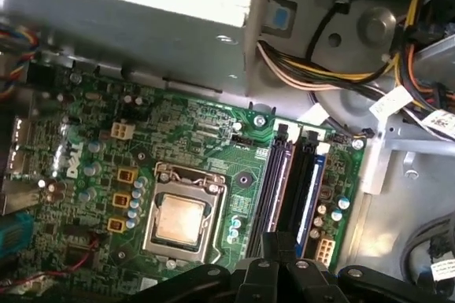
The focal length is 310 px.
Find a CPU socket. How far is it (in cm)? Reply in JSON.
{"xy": [190, 195], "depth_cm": 22.0}
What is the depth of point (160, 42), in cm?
11.5
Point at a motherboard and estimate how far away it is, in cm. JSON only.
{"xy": [161, 182], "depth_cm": 22.2}
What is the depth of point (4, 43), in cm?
16.7
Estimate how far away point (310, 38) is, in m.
0.227
